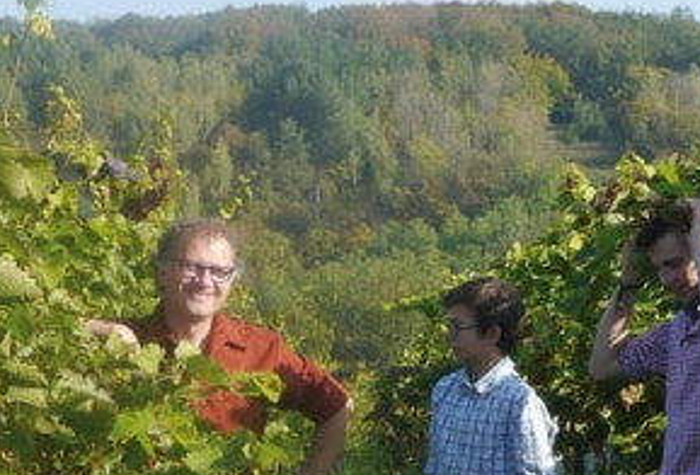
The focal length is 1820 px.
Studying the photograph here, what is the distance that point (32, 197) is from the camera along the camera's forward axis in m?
2.01

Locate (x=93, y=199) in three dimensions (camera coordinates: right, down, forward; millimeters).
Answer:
(-1551, -227, 10908)

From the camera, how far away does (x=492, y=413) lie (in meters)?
5.11

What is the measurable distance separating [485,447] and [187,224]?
1.19 m

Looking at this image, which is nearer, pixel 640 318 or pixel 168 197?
pixel 640 318

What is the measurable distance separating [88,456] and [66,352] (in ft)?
0.55

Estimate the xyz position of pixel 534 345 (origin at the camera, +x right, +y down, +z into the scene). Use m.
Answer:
(0.94, 0.56, 9.43)

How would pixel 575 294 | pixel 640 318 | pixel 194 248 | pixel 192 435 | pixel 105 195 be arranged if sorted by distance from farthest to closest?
pixel 105 195 → pixel 640 318 → pixel 575 294 → pixel 194 248 → pixel 192 435

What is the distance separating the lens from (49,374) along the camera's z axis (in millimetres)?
2507

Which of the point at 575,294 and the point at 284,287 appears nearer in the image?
the point at 575,294

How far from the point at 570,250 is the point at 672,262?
433 cm

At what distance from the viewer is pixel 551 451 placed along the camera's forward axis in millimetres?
5106

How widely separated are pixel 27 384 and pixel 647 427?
614 cm

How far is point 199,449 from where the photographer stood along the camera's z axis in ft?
9.72

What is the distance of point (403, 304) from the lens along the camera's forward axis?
15.3 meters

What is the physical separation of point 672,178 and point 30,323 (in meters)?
3.69

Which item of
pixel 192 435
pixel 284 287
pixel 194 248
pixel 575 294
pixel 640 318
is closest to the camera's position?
pixel 192 435

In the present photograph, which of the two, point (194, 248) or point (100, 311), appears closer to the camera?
point (194, 248)

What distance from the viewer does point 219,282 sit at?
436 centimetres

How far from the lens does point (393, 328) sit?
5939 cm

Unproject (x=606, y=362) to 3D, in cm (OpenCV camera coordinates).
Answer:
(75, 37, 539)

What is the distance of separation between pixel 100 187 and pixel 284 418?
317 inches

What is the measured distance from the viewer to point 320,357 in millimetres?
24591
